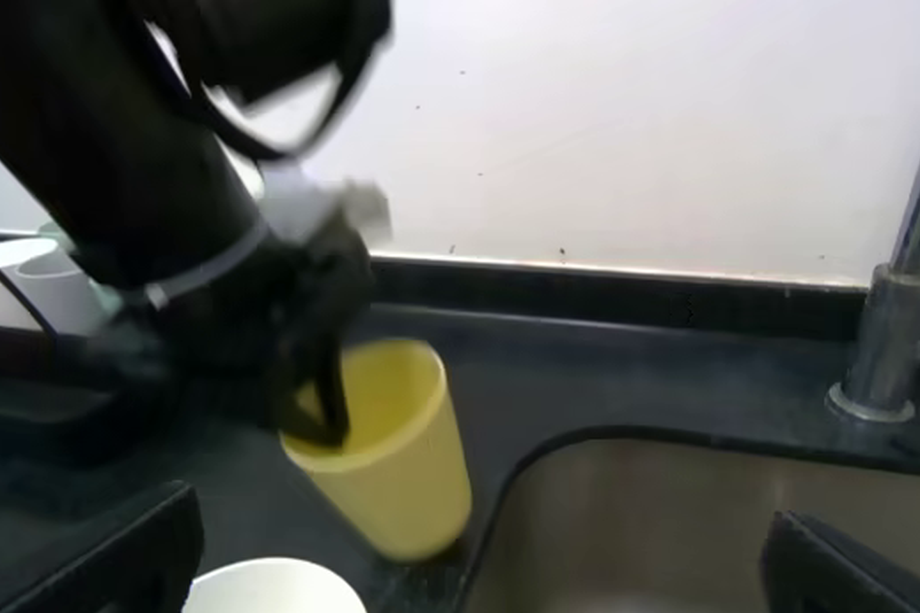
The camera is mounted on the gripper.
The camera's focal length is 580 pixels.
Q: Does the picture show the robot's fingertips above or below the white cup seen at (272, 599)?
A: Above.
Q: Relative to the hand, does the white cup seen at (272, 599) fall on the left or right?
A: left
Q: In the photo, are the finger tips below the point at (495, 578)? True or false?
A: False.
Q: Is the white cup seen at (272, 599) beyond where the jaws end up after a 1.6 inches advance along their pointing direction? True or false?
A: True.
